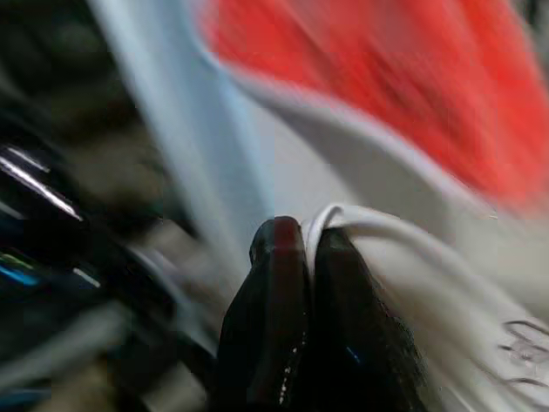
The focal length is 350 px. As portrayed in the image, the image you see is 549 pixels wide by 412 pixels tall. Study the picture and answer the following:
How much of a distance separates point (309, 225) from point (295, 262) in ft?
0.07

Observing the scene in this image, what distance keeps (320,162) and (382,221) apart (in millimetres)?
212

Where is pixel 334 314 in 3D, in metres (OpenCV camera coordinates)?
(0.011, 0.019, 0.062)

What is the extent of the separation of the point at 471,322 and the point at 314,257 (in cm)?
5.8

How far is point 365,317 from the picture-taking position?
60mm

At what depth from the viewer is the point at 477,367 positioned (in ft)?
0.34

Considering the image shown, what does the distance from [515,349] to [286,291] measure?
0.08 meters

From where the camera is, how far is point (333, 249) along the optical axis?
77 mm

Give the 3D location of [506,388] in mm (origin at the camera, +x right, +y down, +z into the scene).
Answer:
(69, 54, 105)

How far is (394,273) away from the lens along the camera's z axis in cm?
10.0

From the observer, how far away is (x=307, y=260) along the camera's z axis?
0.255 feet

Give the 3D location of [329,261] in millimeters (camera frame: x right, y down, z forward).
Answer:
(11, 11, 73)

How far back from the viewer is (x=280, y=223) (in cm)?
8.7

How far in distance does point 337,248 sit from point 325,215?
1.4 cm

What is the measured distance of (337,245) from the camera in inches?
3.13

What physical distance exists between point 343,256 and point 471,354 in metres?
0.06

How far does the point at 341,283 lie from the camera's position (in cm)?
6.7

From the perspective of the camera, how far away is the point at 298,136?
0.29m
